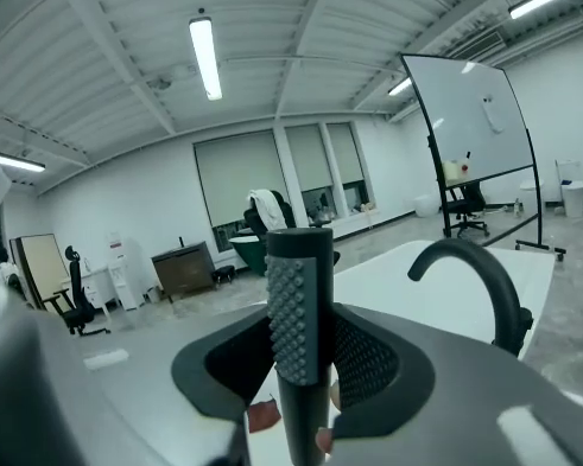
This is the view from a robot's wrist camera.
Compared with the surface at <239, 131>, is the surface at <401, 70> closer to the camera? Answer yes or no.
Yes.
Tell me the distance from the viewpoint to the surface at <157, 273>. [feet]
8.1 feet.
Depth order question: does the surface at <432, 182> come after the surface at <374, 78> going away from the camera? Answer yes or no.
Yes.
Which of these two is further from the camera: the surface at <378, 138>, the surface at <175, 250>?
The surface at <378, 138>.
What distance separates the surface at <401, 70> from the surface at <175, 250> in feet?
15.2 feet.
